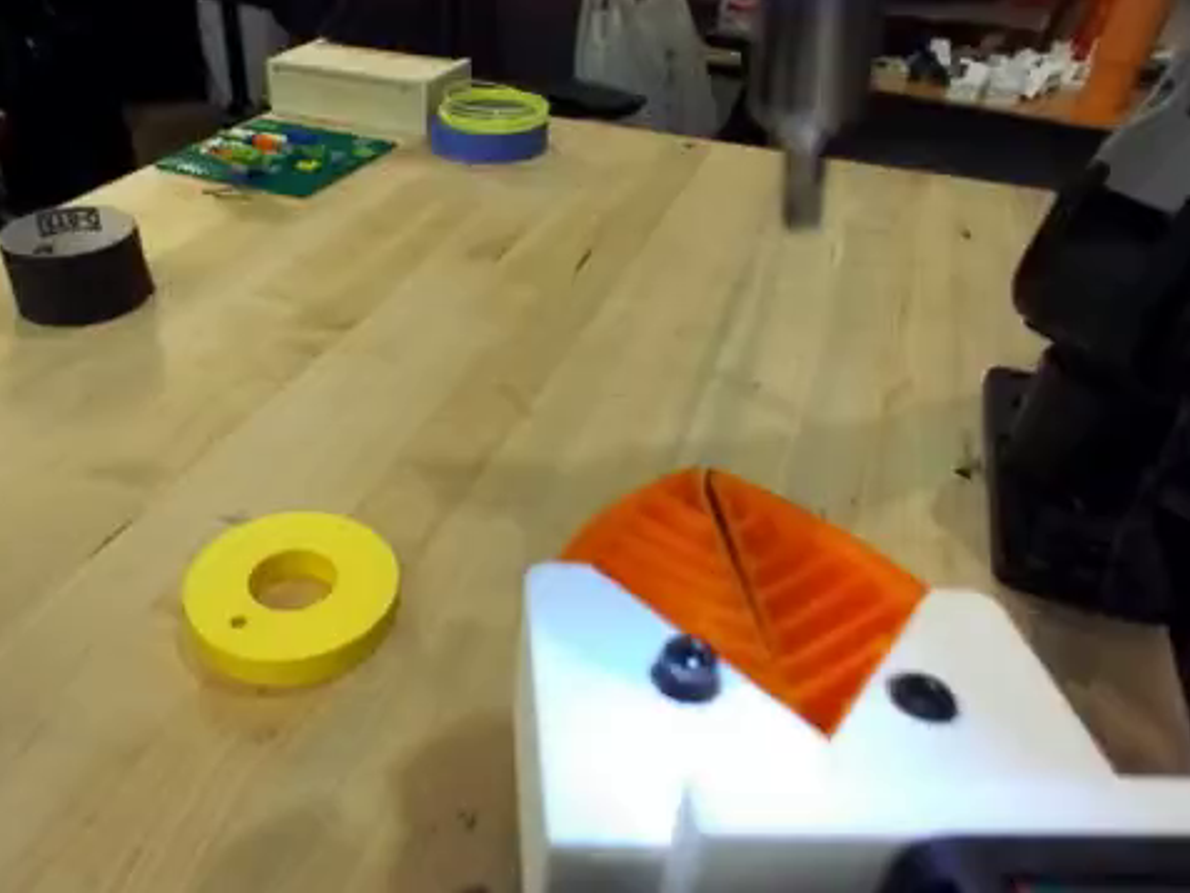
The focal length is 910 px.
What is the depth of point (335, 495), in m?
0.456
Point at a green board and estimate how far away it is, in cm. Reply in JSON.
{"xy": [288, 170], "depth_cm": 83.1}
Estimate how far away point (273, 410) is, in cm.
51.6
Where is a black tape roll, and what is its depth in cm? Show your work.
Pixel: (73, 245)
Endpoints: (13, 283), (140, 246)
Size in the image = sqrt((140 - 13)^2 + (283 - 246)^2) = 132 px
True size ≈ 8.1 cm
Distance = focal length * true size / size in the image = 910 * 8.1 / 132 = 55.8 cm
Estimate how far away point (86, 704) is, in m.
0.349
